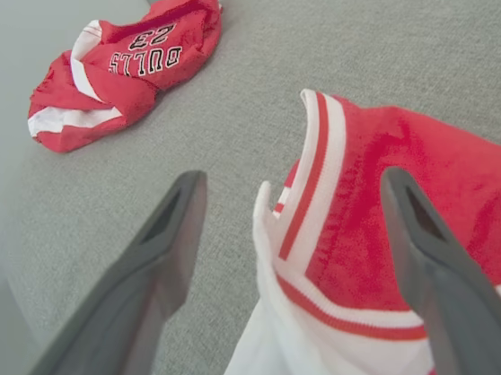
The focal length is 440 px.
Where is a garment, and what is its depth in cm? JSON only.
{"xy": [127, 62], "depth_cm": 33.7}
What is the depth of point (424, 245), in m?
0.084
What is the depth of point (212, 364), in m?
0.179
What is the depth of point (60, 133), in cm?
36.2
